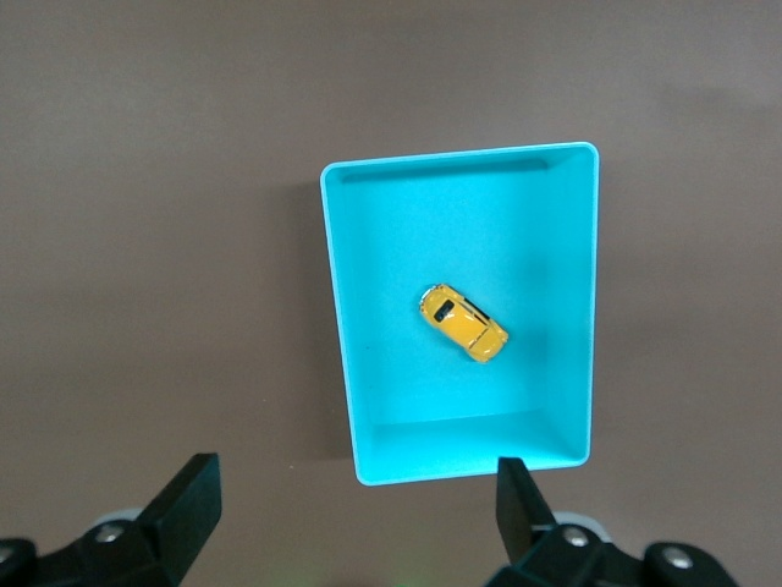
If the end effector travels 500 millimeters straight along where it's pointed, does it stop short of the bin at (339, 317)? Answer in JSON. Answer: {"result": false}
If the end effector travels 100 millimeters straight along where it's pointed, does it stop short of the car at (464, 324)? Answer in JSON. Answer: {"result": true}
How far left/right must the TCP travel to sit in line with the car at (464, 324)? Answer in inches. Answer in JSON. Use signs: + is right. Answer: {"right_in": 3.6}
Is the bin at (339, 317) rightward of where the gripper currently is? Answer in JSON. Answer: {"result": false}
